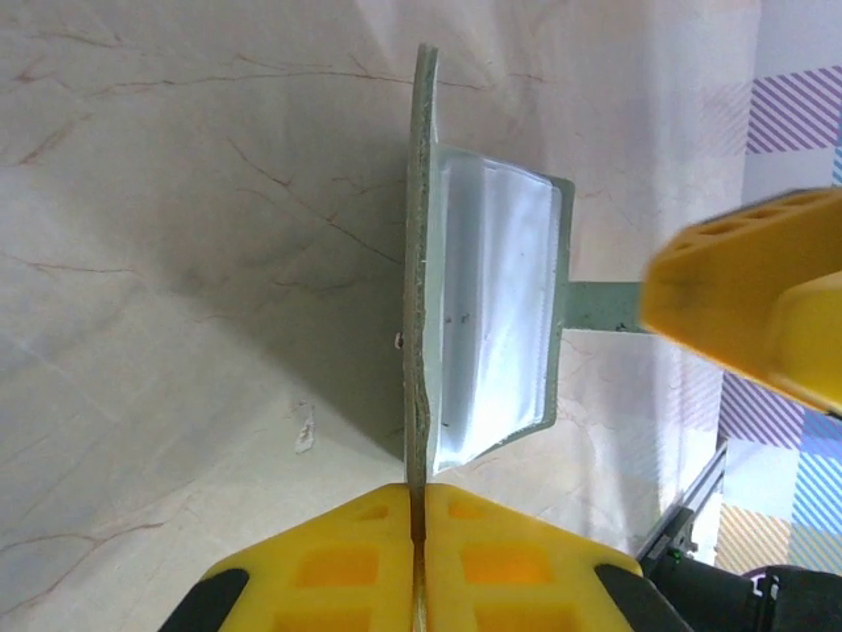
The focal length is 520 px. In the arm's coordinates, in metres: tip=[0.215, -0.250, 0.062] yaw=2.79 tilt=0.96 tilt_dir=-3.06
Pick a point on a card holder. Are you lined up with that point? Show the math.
Card holder: at (486, 317)
Spot straight below the gripper: (265, 458)
Error right in the picture ≈ 0.072 m
Error up in the picture ≈ 0.027 m
Picture right, in the arm's axes = (cos(yaw), sin(yaw)) = (cos(2.79), sin(2.79)) = (-0.939, 0.344)
Picture up, in the arm's axes = (-sin(yaw), cos(yaw)) = (-0.344, -0.939)
Move = error right × picture right + error up × picture up = 0.072 × (-0.939, 0.344) + 0.027 × (-0.344, -0.939) = (-0.077, -0.001) m
Target = tip + move = (0.215, -0.250) + (-0.077, -0.001) = (0.138, -0.251) m
Length of the move = √((-0.077)² + (-0.001)²) = 0.077 m
Lined up (within 0.02 m)? 0.077 ≥ 0.02, so no
